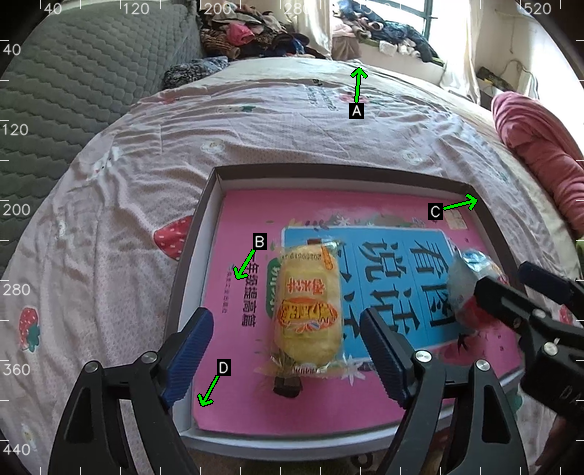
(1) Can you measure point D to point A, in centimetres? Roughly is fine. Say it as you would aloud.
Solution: One hundred twenty-six centimetres.
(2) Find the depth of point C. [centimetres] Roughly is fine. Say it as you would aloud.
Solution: Twenty centimetres.
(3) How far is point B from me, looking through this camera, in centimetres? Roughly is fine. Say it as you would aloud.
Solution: Seventeen centimetres.
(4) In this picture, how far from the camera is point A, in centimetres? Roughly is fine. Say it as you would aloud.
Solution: Eighty centimetres.
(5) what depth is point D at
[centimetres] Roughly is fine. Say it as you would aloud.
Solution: Eleven centimetres.
